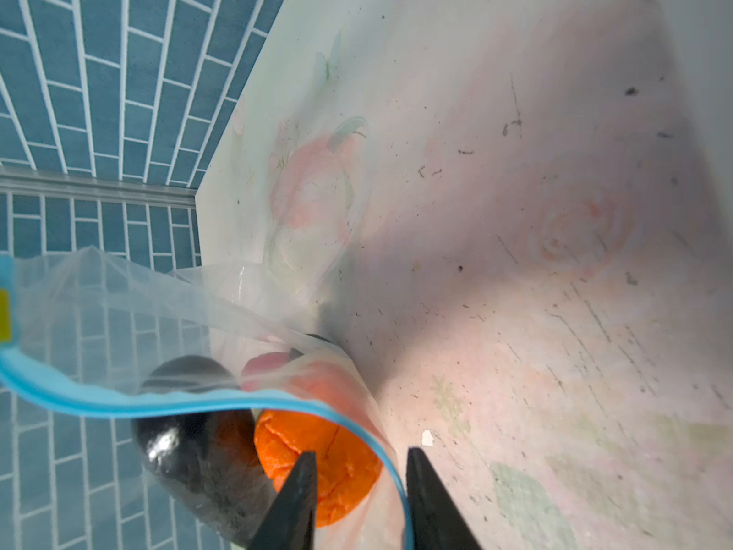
Give me the depth of the point at (409, 360). Reply in plain English. -> It's 21.0 cm away.
Please determine how far apart the point at (452, 401) and the point at (438, 341) are. Reply in plain English. -> Approximately 3.4 cm.
is the camera less than 9.4 cm away from the point at (452, 401) -> no
Between the point at (118, 37) and the point at (723, 263), what's the distance? Reply in plain English. -> About 55.1 cm, straight-line.
Depth estimate for the point at (118, 37), please. Reply in plain English. -> 36.8 cm.
camera-to-point at (63, 225) minus camera-to-point at (723, 263)? Reply in plain English. -> By about 47.1 cm.
Tell me the distance from the viewpoint to the point at (438, 341). Reply in plain English. -> Roughly 19.1 cm from the viewpoint.
